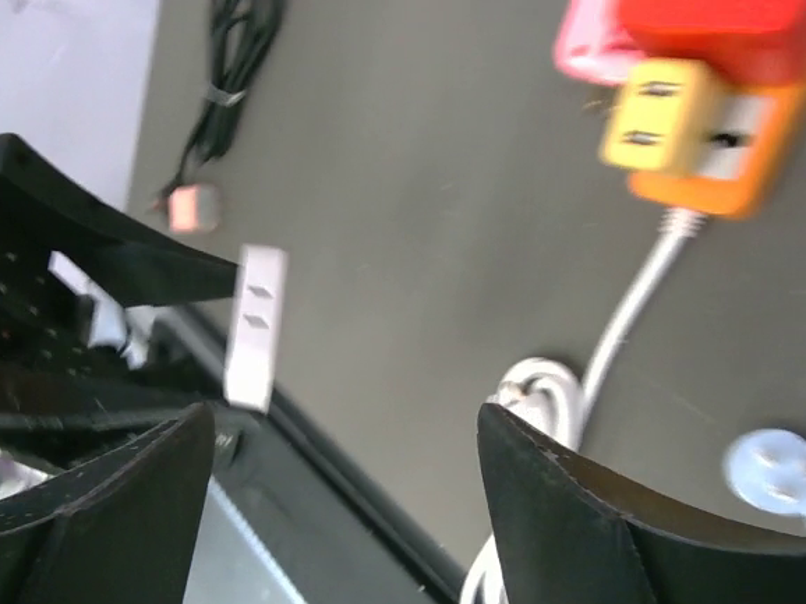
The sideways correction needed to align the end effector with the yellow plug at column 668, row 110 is 12.1 centimeters right.
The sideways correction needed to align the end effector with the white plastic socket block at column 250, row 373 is 3.7 centimeters left.
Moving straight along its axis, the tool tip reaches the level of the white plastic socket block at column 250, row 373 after 4.2 centimeters.
